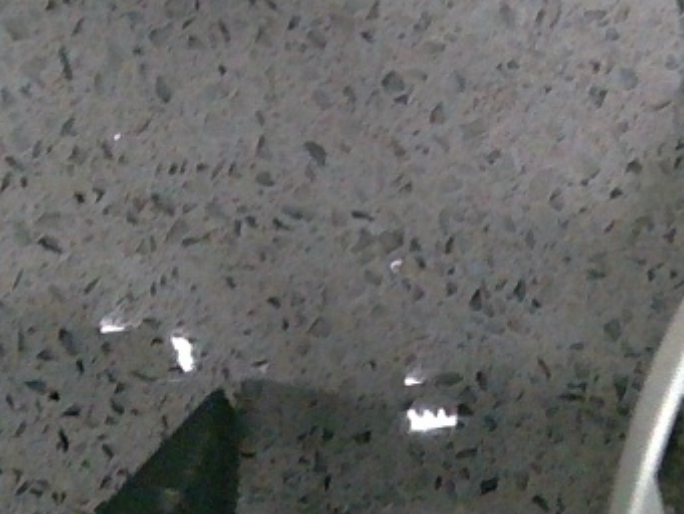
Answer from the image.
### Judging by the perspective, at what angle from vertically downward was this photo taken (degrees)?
About 7 deg.

